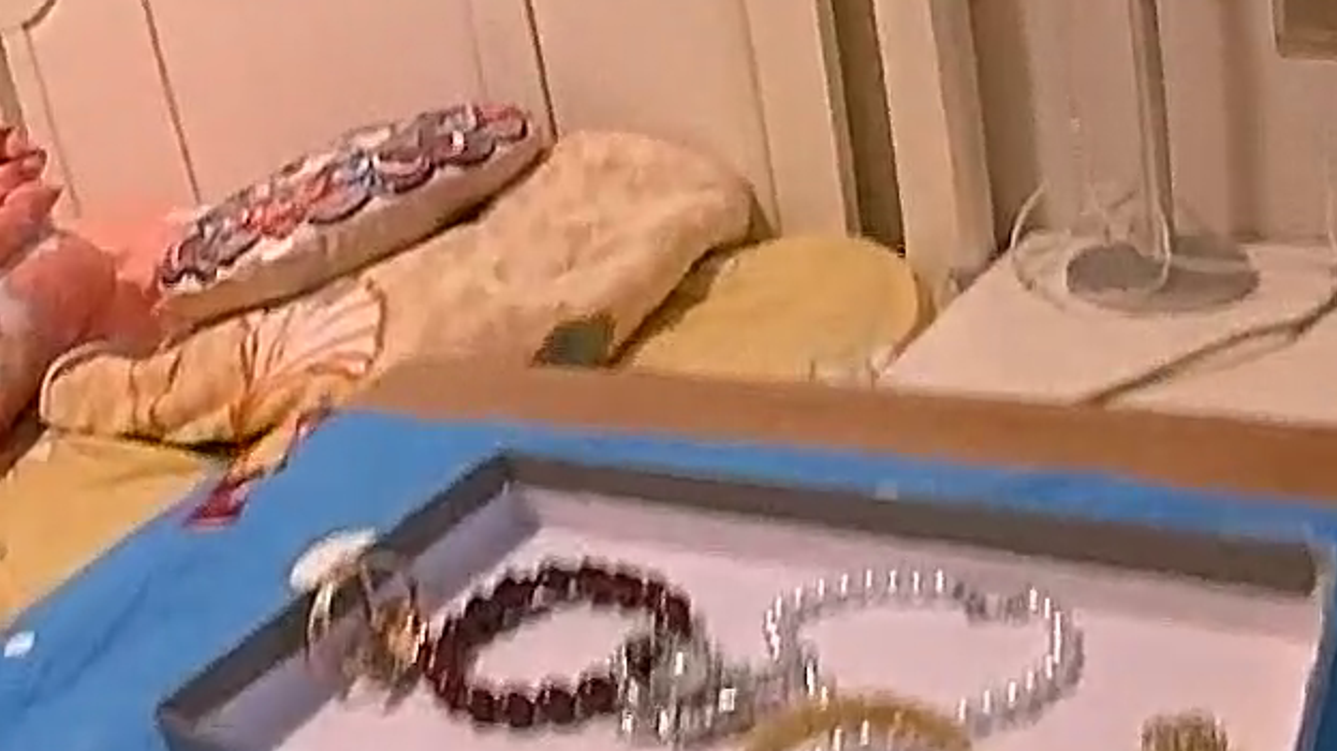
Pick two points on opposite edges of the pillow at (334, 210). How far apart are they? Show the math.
True span ≈ 37.5 cm
Edge pixels: (161, 294), (528, 118)
Apparent span = √((528 − 161)² + (294 − 118)²) = 407 px
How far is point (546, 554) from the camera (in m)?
0.467
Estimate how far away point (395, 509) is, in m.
0.518
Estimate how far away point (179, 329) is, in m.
1.258
